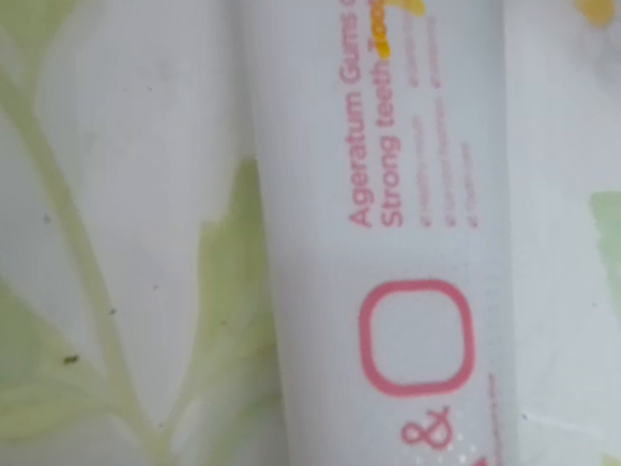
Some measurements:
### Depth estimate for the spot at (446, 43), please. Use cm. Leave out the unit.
9.2

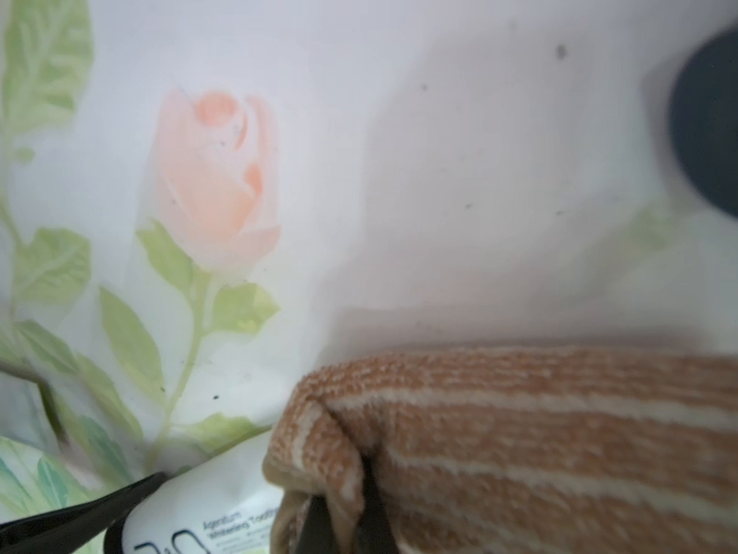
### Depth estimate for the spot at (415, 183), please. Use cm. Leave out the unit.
7.5

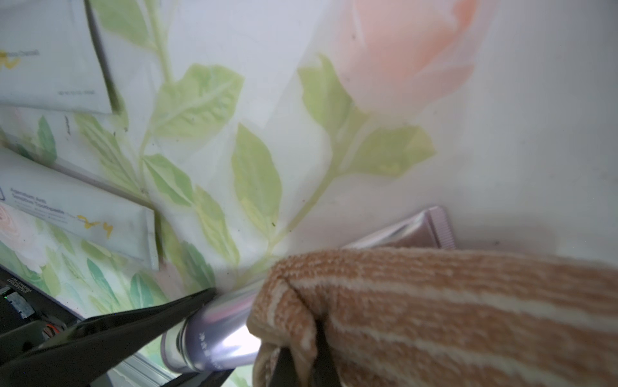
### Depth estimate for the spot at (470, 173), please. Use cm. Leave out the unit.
7.1

